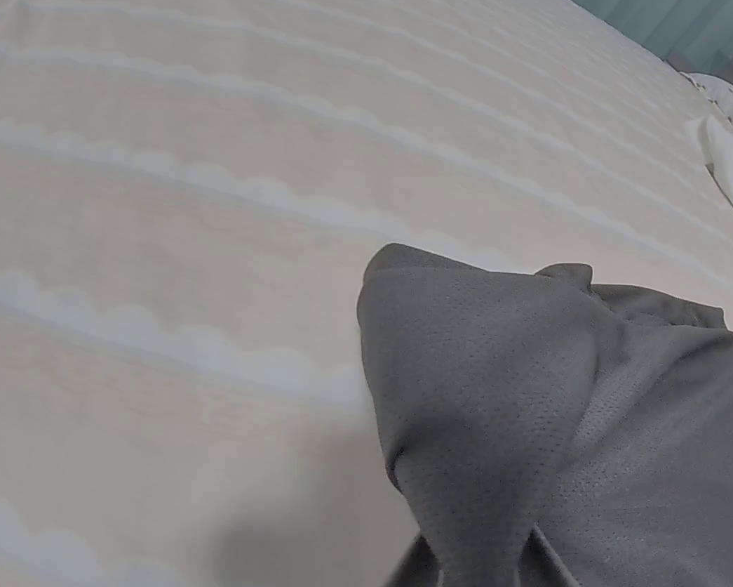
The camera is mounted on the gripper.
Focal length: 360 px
[request] If I'm looking through this camera, how far away is the surface at [515, 98]?
[reply] 281 millimetres.
[request] The surface at [329, 408] or the surface at [292, 100], which one's closer?
[reply] The surface at [329, 408].
[request] What's the distance to the surface at [252, 50] from the camera position?
[reply] 229 millimetres.
[request] the depth at the surface at [583, 249]?
[reply] 199 millimetres.
[request] Would the surface at [492, 223] be farther from the viewpoint than the surface at [170, 401]? (Y/N)
[reply] Y.
[request] Any idea how far the surface at [583, 249] is from the surface at [170, 401]?
[reply] 223 millimetres.
